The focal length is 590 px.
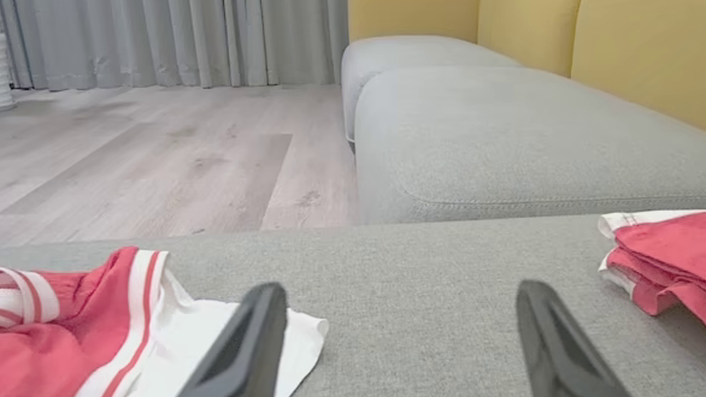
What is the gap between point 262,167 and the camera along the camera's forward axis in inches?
81.20

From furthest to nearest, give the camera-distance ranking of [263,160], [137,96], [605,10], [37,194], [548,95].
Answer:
[137,96] → [263,160] → [37,194] → [605,10] → [548,95]

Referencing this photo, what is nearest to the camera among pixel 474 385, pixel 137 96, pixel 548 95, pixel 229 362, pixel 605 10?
pixel 229 362

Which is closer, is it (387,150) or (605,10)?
(387,150)

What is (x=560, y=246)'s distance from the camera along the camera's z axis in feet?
1.37

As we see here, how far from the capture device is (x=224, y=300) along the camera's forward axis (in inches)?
14.06

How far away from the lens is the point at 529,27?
201.5cm

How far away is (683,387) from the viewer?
257 mm

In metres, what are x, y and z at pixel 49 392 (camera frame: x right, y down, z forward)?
(-0.121, 0.078, 0.237)

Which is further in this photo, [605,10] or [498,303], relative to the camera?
[605,10]

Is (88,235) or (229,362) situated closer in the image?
(229,362)

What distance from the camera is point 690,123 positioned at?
1057 mm

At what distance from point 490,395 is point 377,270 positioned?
0.15m

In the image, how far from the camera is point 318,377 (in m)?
0.28

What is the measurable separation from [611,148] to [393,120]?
15.32 inches

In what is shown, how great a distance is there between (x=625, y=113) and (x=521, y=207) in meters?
0.44

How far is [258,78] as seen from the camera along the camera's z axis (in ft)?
12.61

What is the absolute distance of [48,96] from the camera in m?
3.53

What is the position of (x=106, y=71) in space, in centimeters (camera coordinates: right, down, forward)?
(-152.0, -78.3, 384.0)

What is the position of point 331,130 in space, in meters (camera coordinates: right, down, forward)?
(-0.083, -0.287, 2.558)

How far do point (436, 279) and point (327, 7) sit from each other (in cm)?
358.3

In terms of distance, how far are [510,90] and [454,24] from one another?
1801mm

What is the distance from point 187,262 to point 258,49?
138.75 inches
